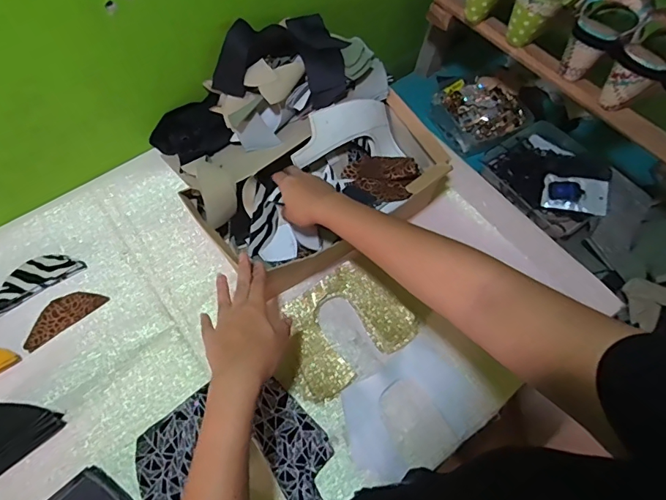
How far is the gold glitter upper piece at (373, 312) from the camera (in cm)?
59.1
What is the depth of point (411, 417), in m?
0.541
